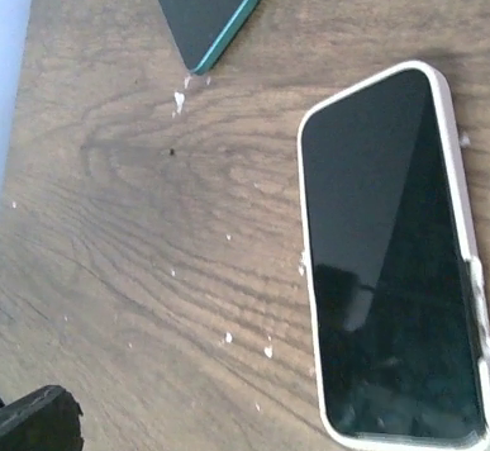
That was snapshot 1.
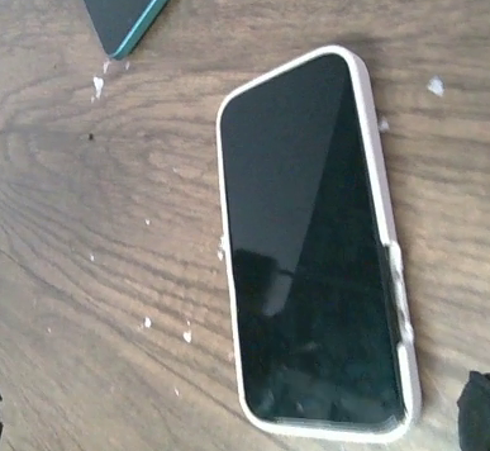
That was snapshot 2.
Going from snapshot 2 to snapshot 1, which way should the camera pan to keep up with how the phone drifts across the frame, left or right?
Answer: Right
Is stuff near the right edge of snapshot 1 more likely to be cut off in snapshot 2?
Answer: No
